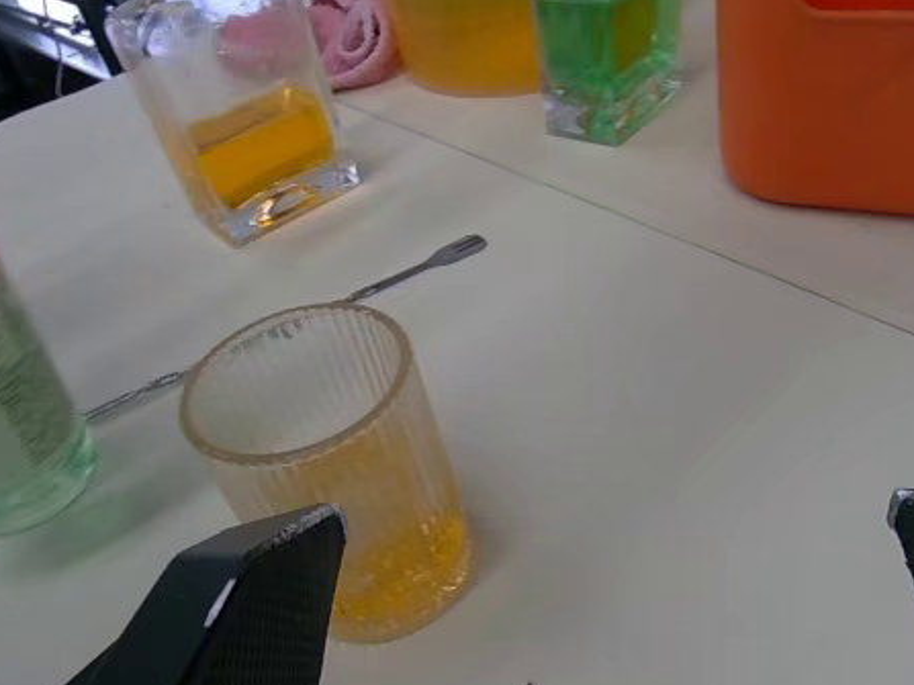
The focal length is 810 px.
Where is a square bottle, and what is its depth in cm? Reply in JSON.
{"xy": [240, 107], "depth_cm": 43.0}
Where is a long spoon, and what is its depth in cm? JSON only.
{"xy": [452, 252], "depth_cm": 43.3}
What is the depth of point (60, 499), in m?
0.304
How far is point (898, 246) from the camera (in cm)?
38.9
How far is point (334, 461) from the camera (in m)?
0.215
